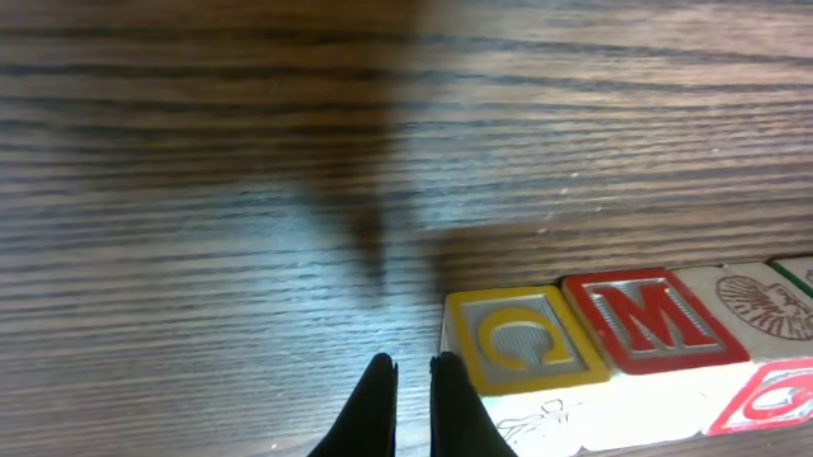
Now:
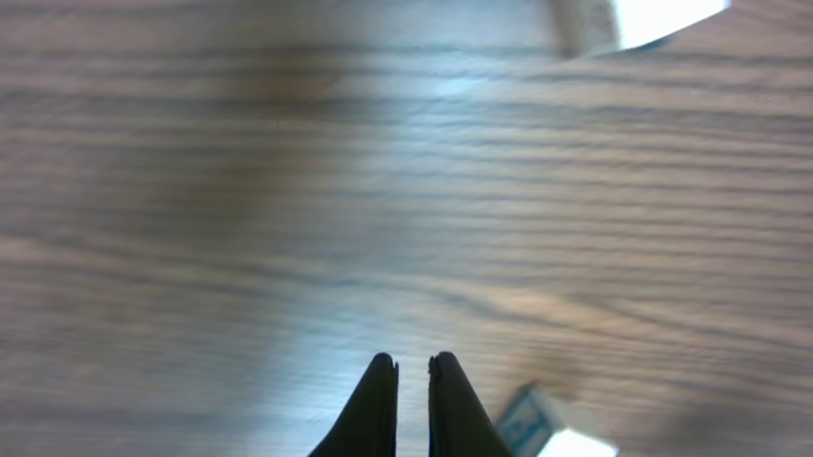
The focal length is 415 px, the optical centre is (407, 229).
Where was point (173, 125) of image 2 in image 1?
out of view
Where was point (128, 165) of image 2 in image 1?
out of view
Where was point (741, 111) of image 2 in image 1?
out of view
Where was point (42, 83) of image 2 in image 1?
out of view
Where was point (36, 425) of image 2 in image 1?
out of view
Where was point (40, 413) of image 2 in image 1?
out of view
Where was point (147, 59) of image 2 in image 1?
out of view
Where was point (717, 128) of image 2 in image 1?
out of view
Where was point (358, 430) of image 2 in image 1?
on the gripper
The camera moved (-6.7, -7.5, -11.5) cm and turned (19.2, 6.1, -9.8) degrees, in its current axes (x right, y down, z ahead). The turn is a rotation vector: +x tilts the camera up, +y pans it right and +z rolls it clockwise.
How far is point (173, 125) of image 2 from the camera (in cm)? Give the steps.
Match in image 1: out of view, so can't triangulate
Estimated depth ~ 13.4 cm
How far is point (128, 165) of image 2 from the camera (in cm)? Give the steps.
Match in image 1: out of view, so can't triangulate
Estimated depth ~ 13.6 cm
